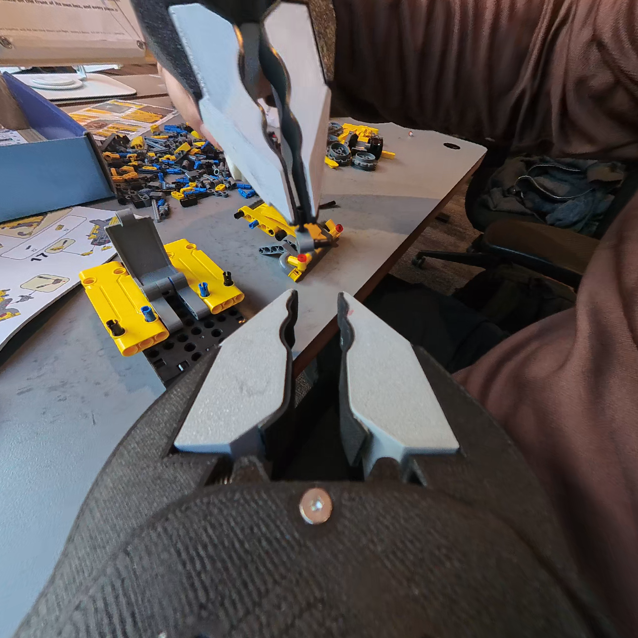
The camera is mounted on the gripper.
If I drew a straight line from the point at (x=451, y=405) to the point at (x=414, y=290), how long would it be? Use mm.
313 millimeters
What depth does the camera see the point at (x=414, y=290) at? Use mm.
365 millimeters
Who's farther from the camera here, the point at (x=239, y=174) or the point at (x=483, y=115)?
The point at (x=483, y=115)
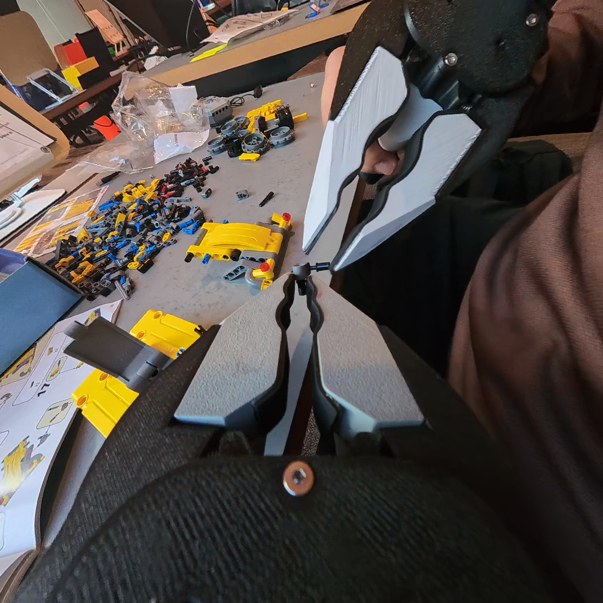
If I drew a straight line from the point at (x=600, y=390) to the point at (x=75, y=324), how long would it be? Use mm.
234 millimeters
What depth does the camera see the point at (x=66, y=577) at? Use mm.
39 millimeters
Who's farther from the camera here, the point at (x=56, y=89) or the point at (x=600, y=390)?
The point at (x=56, y=89)
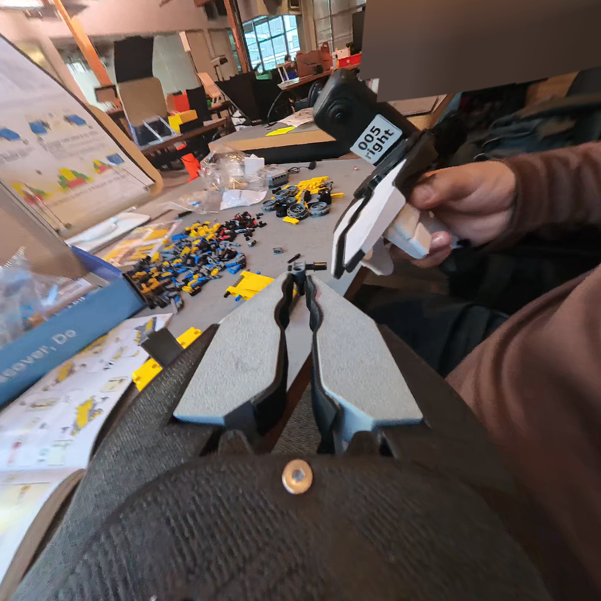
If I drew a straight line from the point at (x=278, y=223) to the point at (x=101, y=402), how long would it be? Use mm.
381 millimeters
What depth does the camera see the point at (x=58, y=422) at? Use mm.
234 millimeters
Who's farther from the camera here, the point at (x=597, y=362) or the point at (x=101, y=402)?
The point at (x=101, y=402)
